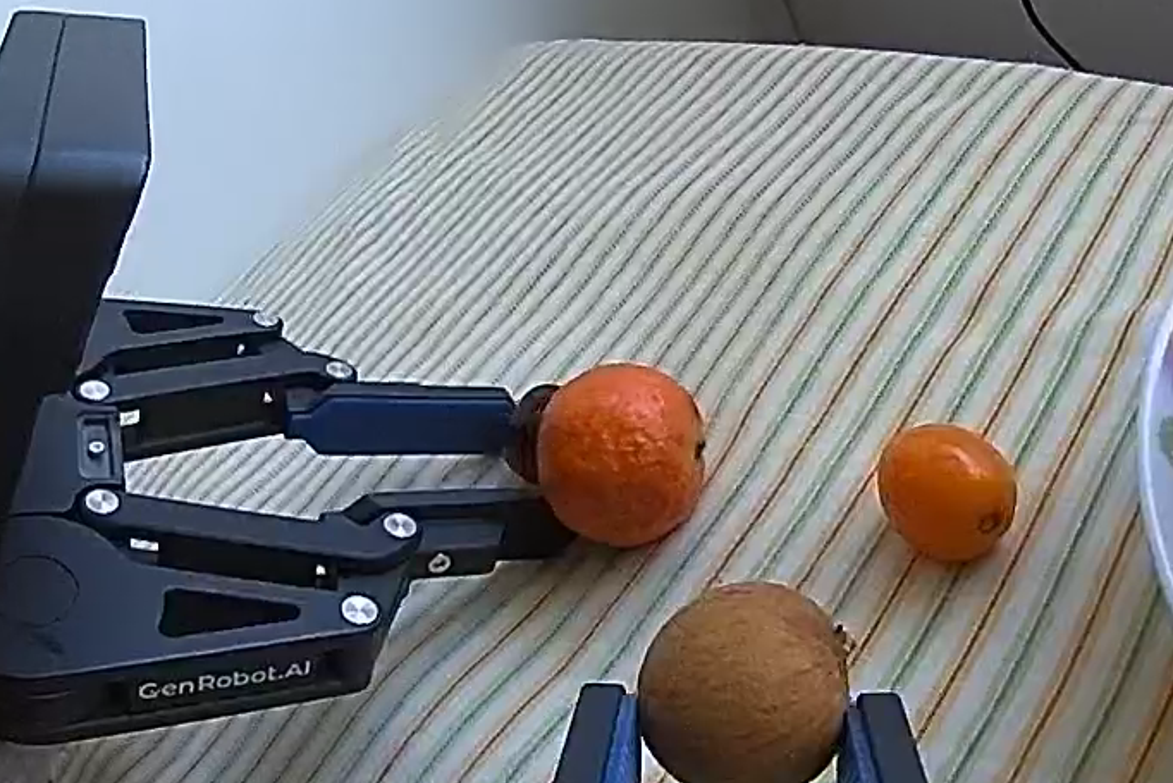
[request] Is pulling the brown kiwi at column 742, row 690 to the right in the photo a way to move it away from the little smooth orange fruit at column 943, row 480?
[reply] no
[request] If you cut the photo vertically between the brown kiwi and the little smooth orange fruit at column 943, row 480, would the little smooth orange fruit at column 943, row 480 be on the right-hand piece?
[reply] yes
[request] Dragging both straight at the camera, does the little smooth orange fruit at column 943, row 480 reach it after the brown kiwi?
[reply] yes
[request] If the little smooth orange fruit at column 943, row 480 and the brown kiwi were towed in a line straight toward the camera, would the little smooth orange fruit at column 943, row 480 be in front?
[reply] no
